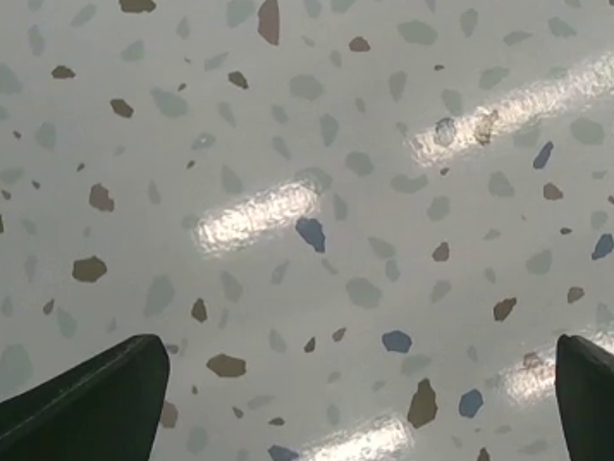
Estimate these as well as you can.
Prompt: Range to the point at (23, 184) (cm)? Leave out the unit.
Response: 38.7

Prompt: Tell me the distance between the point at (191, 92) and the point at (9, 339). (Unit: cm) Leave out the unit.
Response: 16.8

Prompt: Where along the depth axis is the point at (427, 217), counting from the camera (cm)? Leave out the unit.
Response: 35.4

